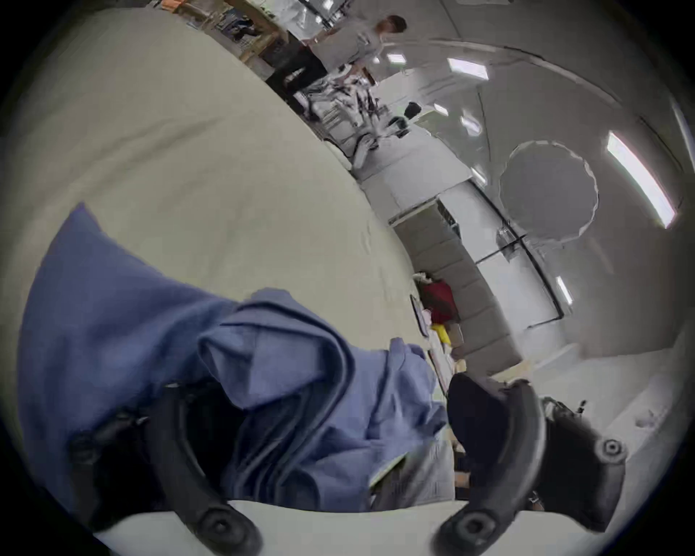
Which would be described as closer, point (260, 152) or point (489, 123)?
point (260, 152)

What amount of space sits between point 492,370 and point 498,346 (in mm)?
120

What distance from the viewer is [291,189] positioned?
0.997 ft

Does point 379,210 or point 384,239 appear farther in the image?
point 379,210

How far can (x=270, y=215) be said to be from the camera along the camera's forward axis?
0.22 metres

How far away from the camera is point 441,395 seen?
0.52 m

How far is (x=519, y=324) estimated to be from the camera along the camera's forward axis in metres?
4.54

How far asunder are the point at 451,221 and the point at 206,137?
4669mm

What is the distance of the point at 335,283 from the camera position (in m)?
0.28

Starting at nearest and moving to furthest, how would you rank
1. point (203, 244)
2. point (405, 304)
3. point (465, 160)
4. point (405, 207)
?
point (203, 244)
point (405, 304)
point (405, 207)
point (465, 160)

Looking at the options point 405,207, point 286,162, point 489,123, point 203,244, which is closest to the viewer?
point 203,244

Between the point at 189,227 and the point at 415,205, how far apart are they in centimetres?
302.0

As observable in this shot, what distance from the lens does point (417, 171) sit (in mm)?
2807

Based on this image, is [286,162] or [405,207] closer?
[286,162]

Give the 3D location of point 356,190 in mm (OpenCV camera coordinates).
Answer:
(37, -404, 888)

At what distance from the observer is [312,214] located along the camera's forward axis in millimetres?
327

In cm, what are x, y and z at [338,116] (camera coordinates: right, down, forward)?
(-18.6, -317.0, 319.5)

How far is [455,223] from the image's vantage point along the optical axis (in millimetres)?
3961

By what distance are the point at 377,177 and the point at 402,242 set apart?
2.38 meters

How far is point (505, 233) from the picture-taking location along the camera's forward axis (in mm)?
5626

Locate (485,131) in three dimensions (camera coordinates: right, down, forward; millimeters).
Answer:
(5027, -5364, 5117)

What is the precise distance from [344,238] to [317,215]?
8.2 cm

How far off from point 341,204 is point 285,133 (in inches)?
9.68
